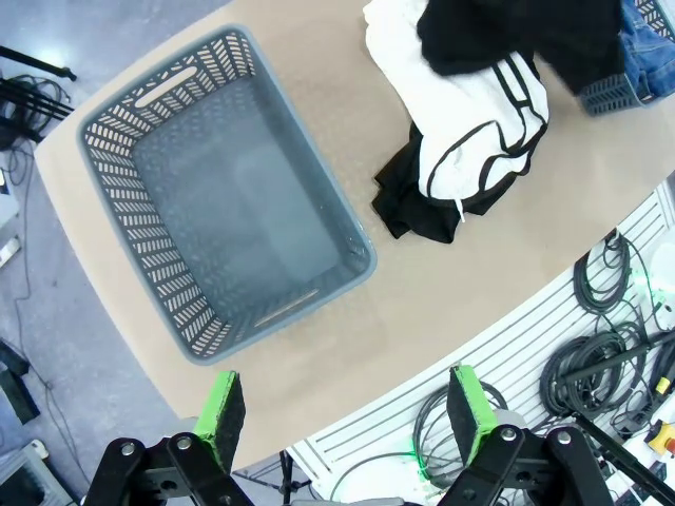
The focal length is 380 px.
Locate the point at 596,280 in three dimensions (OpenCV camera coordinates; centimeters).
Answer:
(54.5, 5.2, 66.5)

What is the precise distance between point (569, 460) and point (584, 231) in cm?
55.7

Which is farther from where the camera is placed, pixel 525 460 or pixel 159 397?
pixel 159 397

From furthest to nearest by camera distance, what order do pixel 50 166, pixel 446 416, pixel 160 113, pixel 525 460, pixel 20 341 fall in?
pixel 20 341 → pixel 446 416 → pixel 50 166 → pixel 160 113 → pixel 525 460

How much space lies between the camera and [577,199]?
0.505 m

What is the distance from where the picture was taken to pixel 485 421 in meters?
0.096

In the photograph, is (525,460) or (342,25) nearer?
(525,460)

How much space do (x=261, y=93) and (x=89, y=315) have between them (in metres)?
1.321

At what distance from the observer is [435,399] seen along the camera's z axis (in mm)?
662

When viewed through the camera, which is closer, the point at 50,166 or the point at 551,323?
the point at 50,166

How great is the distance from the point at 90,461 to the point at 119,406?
1.409 ft

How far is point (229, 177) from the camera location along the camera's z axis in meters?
0.471

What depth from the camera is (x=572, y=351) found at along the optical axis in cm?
67.0

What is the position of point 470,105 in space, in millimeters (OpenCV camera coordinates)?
(167, -184, 425)

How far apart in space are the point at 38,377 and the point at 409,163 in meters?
1.827

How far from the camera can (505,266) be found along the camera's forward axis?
1.661ft

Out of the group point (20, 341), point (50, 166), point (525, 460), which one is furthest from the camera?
point (20, 341)

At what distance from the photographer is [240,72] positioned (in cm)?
44.4

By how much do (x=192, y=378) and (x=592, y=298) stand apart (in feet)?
2.483

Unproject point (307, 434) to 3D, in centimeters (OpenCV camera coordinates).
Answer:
(-4.0, 26.0, 51.3)

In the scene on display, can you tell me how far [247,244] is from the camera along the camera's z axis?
0.480 m

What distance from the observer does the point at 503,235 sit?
502 mm

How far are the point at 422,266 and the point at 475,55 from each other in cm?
27.5
